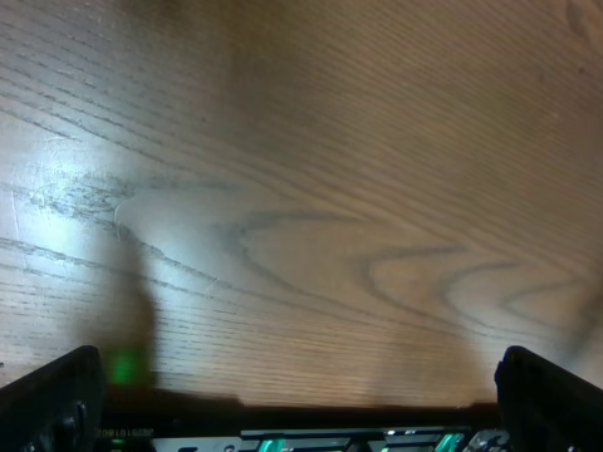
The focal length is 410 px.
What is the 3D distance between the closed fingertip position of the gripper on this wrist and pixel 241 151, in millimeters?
178

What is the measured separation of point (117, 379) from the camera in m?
0.300

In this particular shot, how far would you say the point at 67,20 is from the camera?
7.48 inches

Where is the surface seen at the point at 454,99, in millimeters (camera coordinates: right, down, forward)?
(107, -88, 286)

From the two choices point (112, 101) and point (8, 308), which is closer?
point (112, 101)

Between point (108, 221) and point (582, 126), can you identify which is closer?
point (108, 221)

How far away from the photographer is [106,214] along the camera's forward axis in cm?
23.9

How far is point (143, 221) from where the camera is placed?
9.82 inches

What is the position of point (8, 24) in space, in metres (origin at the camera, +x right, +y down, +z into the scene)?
(-0.134, -0.092, 0.183)

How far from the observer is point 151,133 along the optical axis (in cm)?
22.7

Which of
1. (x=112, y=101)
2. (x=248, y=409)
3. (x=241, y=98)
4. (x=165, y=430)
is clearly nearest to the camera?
(x=112, y=101)

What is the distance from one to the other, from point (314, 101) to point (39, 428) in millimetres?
217

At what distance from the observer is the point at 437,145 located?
11.78 inches

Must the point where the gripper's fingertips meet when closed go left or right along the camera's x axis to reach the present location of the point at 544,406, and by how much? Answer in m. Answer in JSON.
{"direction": "right", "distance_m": 0.048}

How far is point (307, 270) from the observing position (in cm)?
31.3

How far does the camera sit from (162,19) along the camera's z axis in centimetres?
20.3

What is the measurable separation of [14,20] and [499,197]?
34.9cm

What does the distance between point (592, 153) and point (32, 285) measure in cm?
45.1

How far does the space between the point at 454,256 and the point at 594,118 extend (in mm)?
163

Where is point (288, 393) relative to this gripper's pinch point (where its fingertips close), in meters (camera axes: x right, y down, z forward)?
(-0.010, 0.121, 0.281)

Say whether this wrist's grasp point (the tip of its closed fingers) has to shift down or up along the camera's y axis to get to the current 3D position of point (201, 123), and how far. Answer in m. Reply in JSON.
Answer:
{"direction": "up", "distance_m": 0.093}

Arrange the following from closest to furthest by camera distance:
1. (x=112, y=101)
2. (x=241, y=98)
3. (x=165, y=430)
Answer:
(x=112, y=101) < (x=241, y=98) < (x=165, y=430)

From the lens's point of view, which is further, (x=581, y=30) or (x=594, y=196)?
(x=594, y=196)

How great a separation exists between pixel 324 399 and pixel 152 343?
0.189m

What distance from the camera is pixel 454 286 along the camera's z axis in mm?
385

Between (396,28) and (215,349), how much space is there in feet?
0.856

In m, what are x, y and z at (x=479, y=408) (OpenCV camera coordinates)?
(0.226, 0.233, 0.517)
